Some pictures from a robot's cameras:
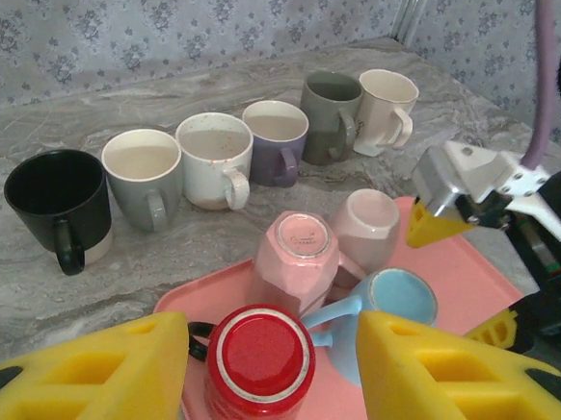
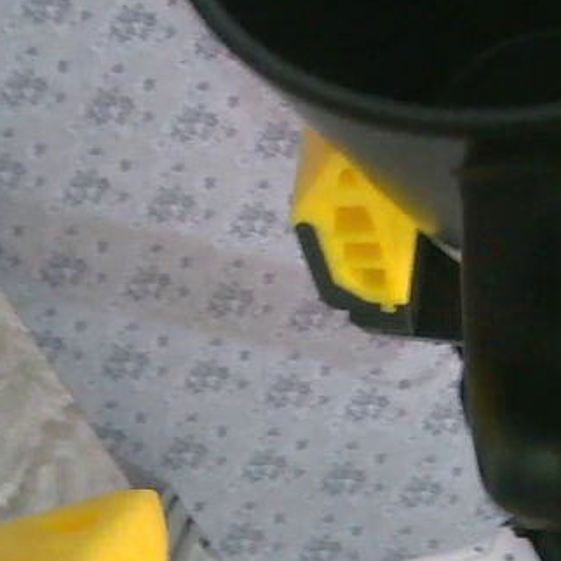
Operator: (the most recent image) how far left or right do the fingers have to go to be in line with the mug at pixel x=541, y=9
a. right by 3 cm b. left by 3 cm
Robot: a. right by 3 cm
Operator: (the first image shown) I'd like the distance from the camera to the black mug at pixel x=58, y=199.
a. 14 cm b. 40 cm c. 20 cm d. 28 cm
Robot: b. 40 cm
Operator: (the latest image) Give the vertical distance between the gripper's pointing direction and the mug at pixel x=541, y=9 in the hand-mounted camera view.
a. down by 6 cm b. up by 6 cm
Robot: b. up by 6 cm
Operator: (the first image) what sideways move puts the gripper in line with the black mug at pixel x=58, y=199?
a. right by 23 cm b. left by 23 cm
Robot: b. left by 23 cm
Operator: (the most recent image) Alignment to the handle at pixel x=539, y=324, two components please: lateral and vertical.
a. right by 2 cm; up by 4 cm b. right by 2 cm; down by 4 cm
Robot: a. right by 2 cm; up by 4 cm
